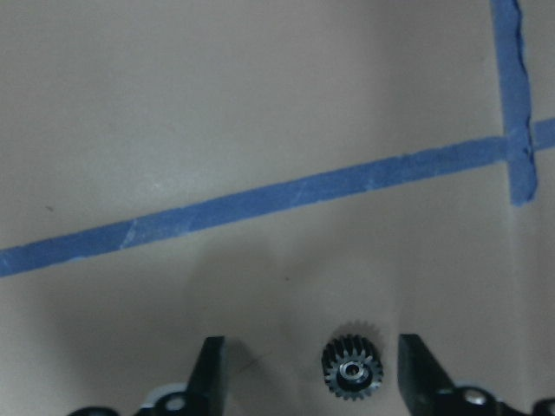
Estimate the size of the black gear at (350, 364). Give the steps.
Actual size ≈ 2.5 cm
Edge pixels: (341, 336), (361, 398)
Size in the image = √((361 - 341)² + (398 - 336)²) = 65 px
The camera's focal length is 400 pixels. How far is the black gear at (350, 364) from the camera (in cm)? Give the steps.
Depth = focal length · actual size / size in the image = 400 · 2.5 / 65 = 15.4 cm
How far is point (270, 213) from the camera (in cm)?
14.4
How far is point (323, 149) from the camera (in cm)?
13.9
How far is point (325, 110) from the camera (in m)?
0.14
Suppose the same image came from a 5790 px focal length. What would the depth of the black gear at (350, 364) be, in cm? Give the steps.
Depth = focal length · actual size / size in the image = 5790 · 2.5 / 65 = 222.7 cm
